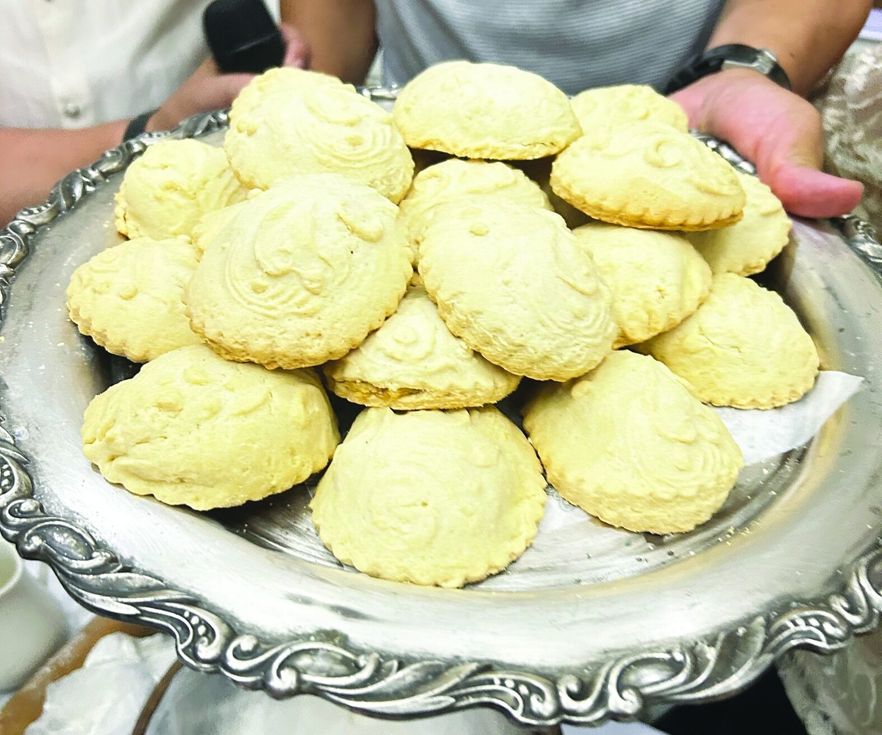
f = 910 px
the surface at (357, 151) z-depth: 29.9 centimetres
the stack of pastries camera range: 28.0 centimetres
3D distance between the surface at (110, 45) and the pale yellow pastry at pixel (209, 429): 31.0 centimetres
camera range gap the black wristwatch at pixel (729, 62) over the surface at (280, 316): 17.5 centimetres
